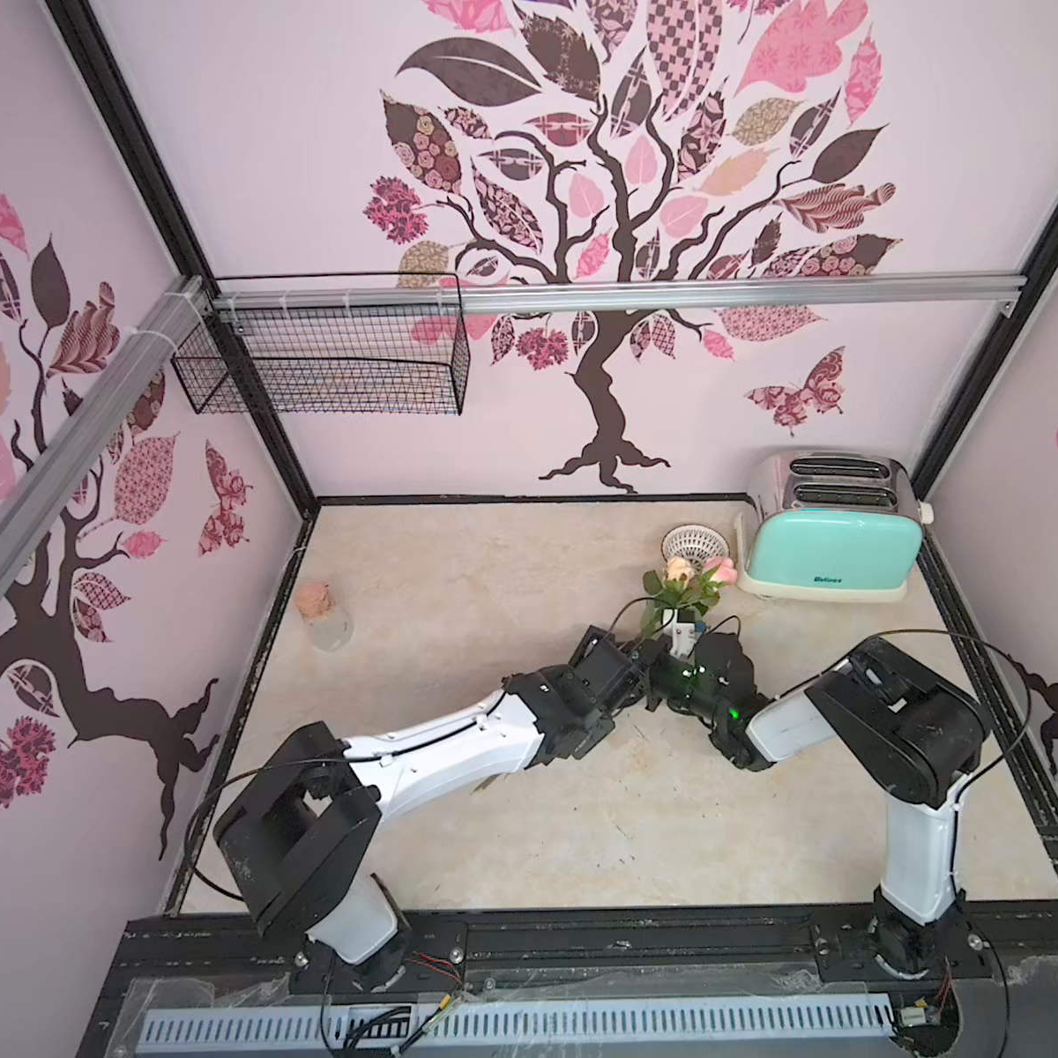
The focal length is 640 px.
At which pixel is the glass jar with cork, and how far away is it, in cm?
(329, 627), 99.1 cm
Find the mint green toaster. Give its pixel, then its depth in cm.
(827, 539), 99.8 cm
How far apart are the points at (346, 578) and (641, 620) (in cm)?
54.1
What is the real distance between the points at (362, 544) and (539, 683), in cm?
67.2
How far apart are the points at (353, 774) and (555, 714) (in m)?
0.197
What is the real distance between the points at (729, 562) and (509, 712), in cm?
53.3
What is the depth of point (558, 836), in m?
0.845
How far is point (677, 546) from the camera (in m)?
1.123
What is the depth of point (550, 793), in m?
0.882
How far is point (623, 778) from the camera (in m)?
0.892
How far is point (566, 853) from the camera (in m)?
0.830
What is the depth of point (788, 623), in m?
1.064
